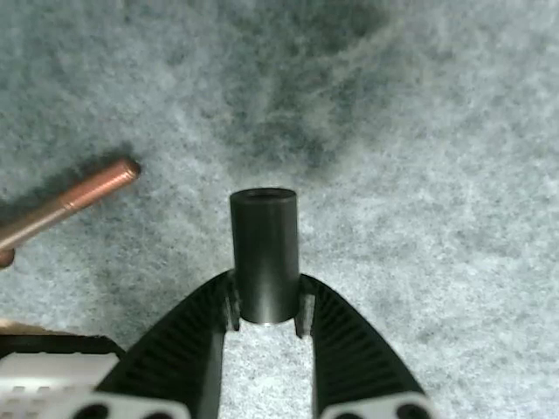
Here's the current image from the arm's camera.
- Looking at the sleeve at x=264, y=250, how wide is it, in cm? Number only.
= 2
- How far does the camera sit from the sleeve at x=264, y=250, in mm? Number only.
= 109
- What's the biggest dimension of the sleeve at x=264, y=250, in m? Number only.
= 0.04
